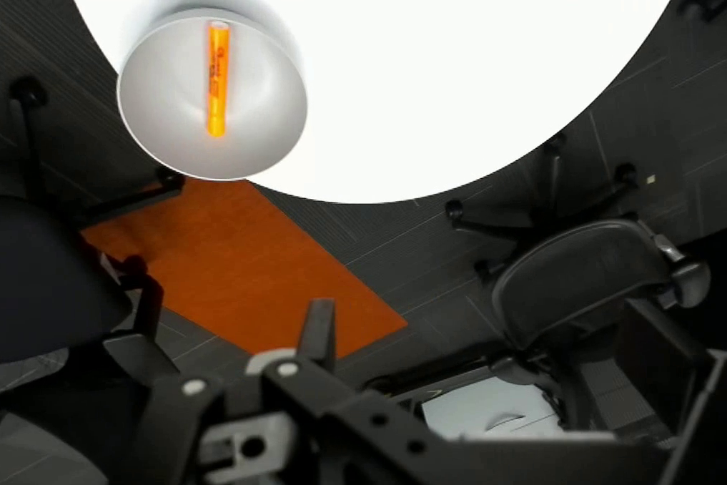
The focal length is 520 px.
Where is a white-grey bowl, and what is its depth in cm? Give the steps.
Position in the image: (161, 88)
Edge pixels: (145, 35), (281, 159)
Span in pixels = √((281 - 145)² + (159 - 35)²) = 184 px
True span ≈ 16.8 cm
Depth = focal length × true span / span in pixels = 520 × 16.8 / 184 = 47.5 cm
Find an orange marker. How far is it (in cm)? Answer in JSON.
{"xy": [218, 113], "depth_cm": 55.3}
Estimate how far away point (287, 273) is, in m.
1.938
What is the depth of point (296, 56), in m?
0.546
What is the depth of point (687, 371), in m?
0.126
